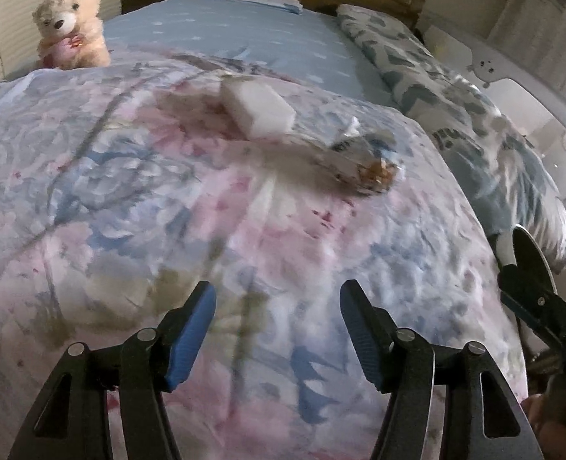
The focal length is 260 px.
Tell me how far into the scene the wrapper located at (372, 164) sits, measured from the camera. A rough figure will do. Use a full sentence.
Seen from the camera, the wrapper located at (372, 164) lies at a depth of 0.20m.
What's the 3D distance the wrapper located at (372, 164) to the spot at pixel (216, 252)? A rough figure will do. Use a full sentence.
The distance from the wrapper located at (372, 164) to the spot at pixel (216, 252) is 0.14m.
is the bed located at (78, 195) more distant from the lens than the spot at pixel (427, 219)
no
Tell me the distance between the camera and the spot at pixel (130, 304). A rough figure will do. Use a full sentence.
Looking through the camera, the spot at pixel (130, 304) is about 0.13m away.
